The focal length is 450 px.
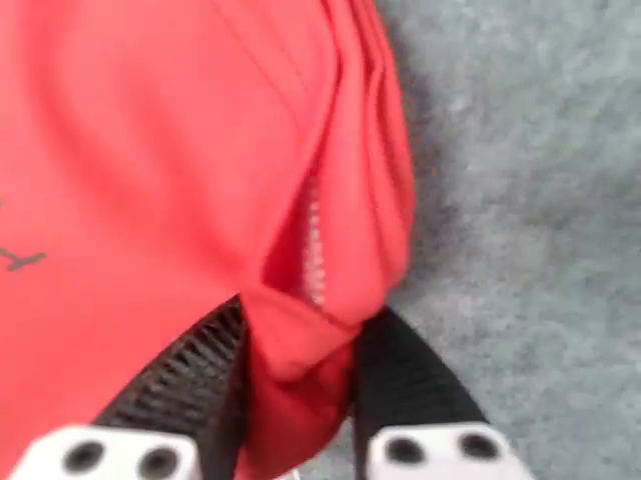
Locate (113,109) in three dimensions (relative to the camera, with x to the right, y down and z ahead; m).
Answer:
(-0.045, -0.028, 0.103)

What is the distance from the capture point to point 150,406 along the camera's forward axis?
0.09 m

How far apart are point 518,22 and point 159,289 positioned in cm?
10.4

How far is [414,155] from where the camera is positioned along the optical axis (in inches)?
3.98

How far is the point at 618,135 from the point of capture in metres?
0.10

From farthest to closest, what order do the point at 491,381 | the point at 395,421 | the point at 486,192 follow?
the point at 491,381 > the point at 486,192 > the point at 395,421

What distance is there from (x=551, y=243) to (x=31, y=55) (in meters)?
0.12

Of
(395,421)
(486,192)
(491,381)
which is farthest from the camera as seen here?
(491,381)

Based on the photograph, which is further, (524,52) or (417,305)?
(417,305)

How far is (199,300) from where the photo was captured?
0.400ft

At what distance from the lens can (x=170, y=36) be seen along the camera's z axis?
3.77 inches

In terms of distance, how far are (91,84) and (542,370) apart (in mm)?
131

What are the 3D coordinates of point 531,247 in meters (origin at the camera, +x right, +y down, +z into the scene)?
(0.051, 0.003, 0.107)

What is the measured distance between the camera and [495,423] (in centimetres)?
13.1

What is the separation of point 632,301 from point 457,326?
41mm

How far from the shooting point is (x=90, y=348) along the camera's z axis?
0.437 ft

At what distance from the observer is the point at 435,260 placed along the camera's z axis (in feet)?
0.37

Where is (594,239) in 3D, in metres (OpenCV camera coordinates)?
(0.064, 0.001, 0.105)

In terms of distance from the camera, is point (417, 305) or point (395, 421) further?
point (417, 305)

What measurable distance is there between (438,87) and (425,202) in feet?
0.08

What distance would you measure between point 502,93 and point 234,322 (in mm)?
78

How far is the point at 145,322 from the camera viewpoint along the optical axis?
12.7cm
